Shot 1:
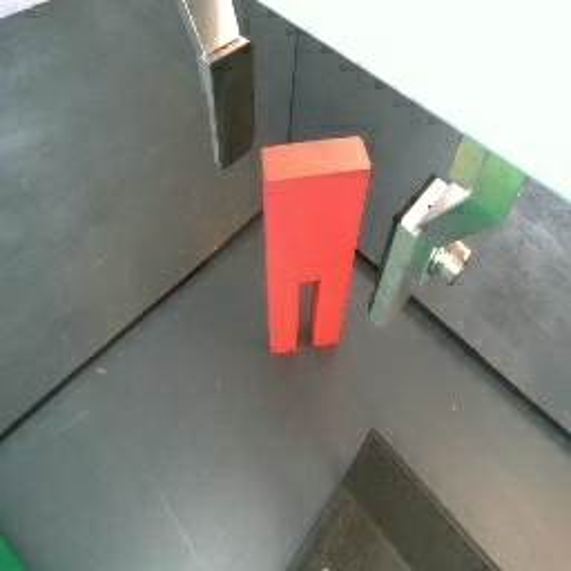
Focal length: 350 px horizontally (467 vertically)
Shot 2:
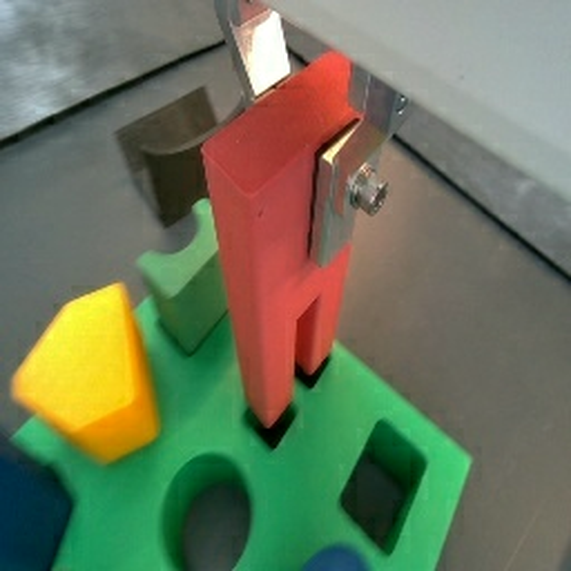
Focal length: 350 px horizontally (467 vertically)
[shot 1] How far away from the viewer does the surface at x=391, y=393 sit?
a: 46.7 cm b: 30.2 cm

b

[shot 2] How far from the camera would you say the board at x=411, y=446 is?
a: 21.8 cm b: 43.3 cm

a

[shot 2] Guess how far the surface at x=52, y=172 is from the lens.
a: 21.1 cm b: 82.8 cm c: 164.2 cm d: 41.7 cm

d

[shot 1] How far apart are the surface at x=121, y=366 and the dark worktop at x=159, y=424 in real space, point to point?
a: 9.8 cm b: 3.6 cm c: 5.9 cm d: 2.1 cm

c

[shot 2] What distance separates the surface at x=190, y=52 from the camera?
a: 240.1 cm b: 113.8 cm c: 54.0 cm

c

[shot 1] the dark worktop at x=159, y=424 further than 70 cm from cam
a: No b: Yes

a

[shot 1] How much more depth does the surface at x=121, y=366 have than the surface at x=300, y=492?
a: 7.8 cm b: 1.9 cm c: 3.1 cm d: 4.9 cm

d

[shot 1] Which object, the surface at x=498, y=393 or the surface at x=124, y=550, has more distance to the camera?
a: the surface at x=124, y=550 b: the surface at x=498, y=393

b

